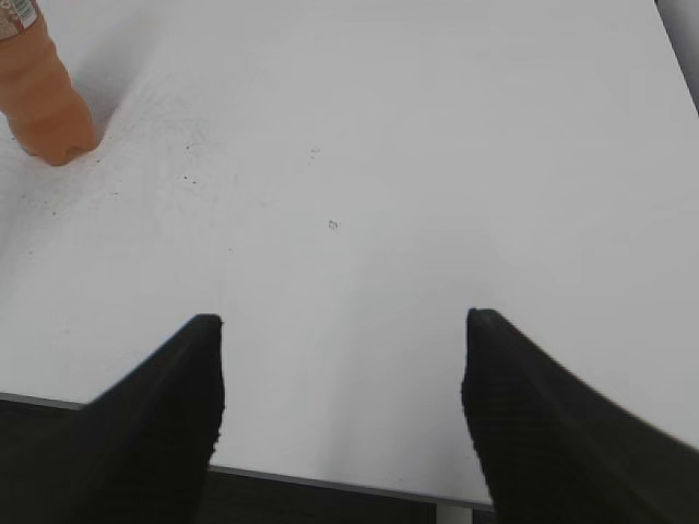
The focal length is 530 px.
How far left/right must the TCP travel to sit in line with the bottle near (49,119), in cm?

left 22.6

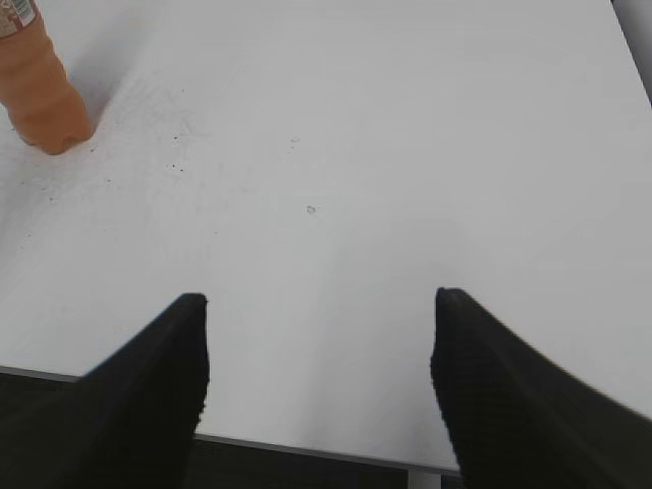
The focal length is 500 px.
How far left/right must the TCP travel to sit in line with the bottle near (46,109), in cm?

left 22.6

